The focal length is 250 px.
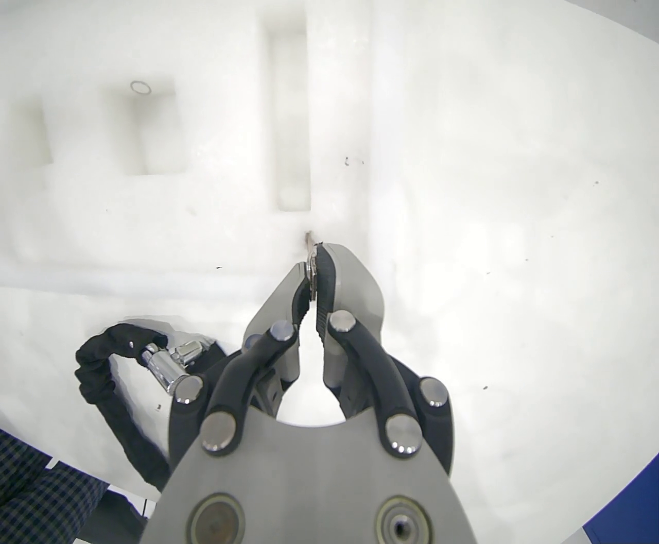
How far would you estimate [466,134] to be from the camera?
0.501 feet

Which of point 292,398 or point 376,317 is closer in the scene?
point 376,317

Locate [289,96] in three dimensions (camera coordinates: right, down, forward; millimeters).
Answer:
(-20, -109, 155)

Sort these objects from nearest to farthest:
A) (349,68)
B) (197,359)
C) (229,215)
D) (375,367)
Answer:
(375,367)
(349,68)
(229,215)
(197,359)

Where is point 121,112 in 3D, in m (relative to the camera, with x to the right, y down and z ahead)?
(-0.143, -0.110, 0.167)

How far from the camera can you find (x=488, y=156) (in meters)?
0.155

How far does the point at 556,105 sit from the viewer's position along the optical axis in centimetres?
14.1

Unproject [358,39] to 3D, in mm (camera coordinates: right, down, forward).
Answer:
(23, -137, 141)

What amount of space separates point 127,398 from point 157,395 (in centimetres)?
4.1

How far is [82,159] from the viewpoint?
182 mm

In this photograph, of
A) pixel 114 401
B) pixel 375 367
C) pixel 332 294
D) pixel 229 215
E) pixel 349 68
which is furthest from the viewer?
pixel 114 401

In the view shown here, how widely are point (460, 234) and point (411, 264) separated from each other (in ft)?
0.131

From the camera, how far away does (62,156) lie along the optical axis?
0.183 metres

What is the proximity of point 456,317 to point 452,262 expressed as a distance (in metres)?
0.046

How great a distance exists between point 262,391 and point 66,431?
0.436 metres

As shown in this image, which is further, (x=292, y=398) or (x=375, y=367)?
(x=292, y=398)

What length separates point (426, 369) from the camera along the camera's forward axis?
0.208 m

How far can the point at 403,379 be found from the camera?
0.250 feet

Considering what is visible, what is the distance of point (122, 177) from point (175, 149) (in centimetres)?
5.2

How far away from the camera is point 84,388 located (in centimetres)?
22.3

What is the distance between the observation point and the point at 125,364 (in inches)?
9.73

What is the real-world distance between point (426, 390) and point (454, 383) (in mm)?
177

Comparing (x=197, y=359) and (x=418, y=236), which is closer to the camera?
(x=418, y=236)
